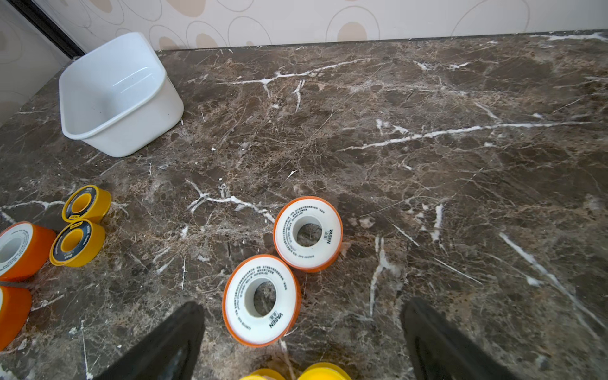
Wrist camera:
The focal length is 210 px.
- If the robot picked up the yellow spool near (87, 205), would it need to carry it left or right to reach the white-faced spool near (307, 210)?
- right
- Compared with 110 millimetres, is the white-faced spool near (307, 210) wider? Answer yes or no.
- no
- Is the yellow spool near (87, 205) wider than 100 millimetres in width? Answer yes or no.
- no
